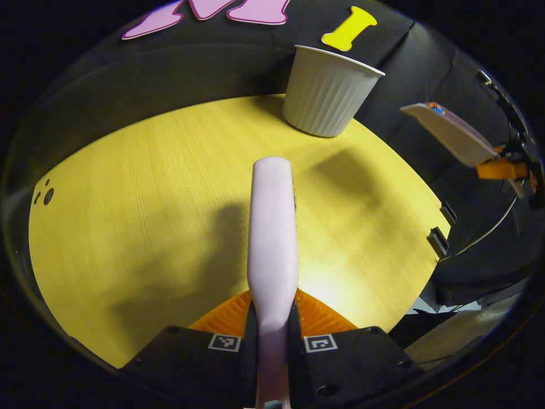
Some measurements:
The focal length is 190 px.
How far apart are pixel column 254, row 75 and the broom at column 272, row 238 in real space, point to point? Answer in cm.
35.2 cm
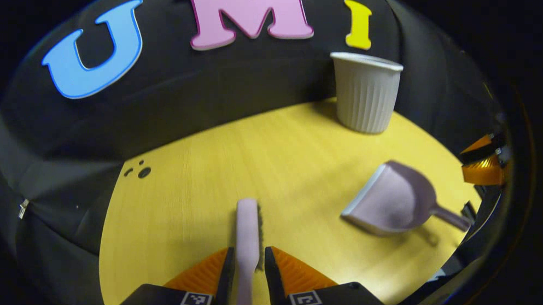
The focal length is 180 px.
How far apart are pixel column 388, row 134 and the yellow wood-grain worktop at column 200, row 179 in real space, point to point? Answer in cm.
52.5 cm
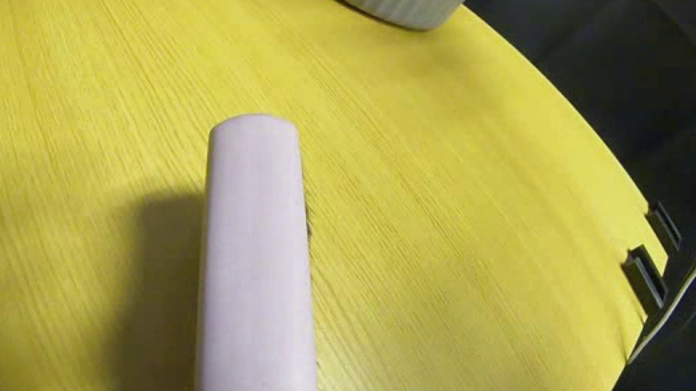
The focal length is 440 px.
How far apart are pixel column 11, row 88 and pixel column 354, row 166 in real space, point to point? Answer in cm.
18.2 cm
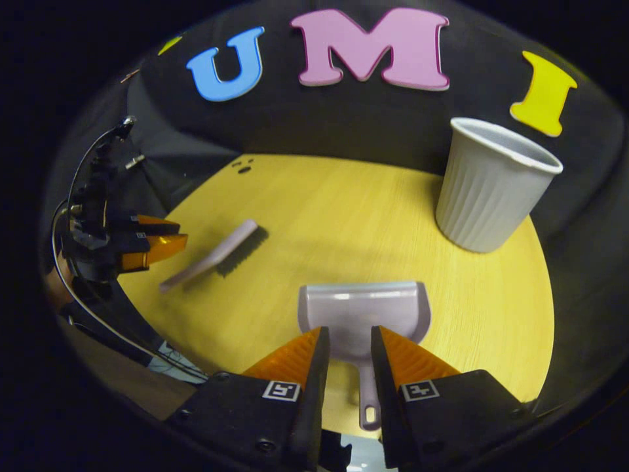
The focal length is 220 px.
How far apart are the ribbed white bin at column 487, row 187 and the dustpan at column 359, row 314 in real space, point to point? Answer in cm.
30.9 cm
